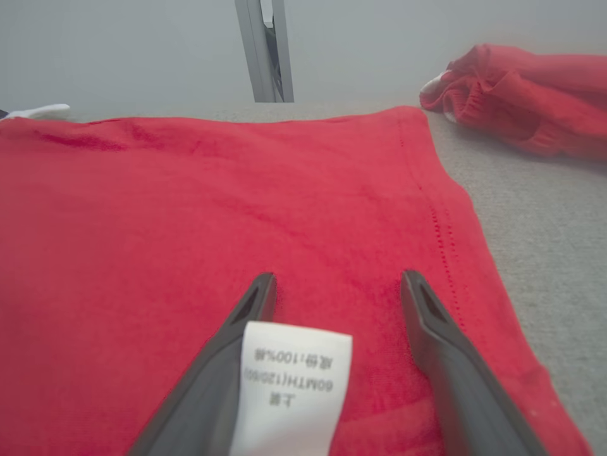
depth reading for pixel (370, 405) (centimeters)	7.8
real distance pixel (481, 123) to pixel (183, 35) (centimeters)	51.5
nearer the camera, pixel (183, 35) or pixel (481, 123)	pixel (481, 123)
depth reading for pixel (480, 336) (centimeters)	8.9
